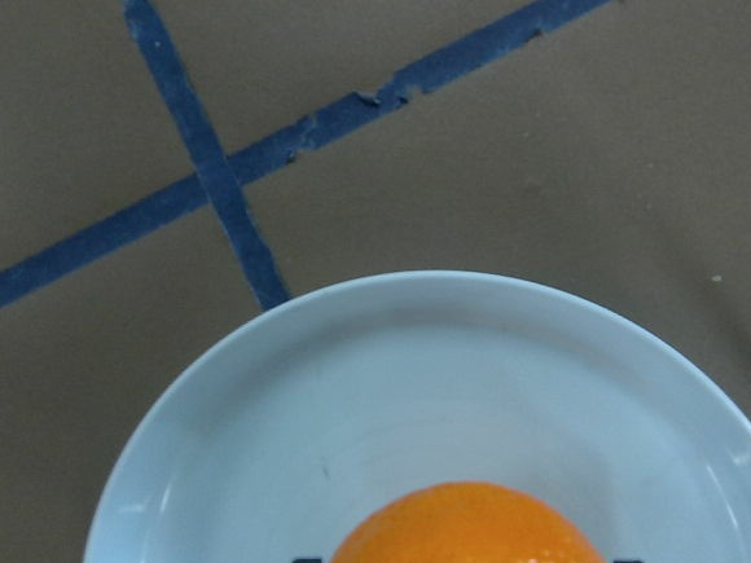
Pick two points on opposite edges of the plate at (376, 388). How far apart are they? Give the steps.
Actual size ≈ 14.9 cm
Edge pixels: (144, 420), (746, 420)
Size in the image = 746 - 144 = 602 px
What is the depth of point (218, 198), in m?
0.174
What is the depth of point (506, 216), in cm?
16.6
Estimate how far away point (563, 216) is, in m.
0.164
